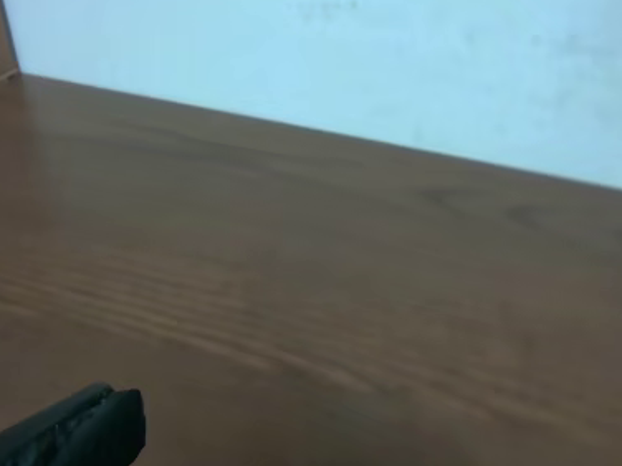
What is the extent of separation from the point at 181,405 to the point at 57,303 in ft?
0.412

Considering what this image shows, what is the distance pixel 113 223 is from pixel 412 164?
0.979ft

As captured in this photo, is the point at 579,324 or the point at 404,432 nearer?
the point at 404,432

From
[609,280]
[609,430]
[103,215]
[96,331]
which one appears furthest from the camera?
[103,215]

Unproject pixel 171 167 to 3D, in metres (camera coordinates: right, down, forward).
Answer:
(-0.131, -0.063, 0.541)

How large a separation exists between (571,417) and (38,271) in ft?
1.220

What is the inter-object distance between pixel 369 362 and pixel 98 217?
0.854ft

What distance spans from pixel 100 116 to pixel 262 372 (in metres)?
0.409

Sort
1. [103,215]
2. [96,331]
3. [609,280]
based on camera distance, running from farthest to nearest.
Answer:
1. [103,215]
2. [609,280]
3. [96,331]

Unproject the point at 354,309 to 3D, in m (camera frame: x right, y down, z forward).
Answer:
(0.032, 0.055, 0.387)

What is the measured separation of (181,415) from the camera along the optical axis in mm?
312

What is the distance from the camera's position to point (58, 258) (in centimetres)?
42.1

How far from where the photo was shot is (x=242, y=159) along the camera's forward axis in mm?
562

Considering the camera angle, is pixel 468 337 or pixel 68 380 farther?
pixel 468 337

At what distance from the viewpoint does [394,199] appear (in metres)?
0.513

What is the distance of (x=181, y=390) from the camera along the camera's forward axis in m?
0.326

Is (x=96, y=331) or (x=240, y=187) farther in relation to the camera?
(x=240, y=187)

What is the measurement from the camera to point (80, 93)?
672 mm

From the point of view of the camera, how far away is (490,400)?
12.66 inches

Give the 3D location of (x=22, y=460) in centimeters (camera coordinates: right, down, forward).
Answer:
(-3.8, 3.0, 7.7)

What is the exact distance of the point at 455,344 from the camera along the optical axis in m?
0.359

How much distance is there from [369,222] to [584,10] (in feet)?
0.960

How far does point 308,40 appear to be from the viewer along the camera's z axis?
0.579 m
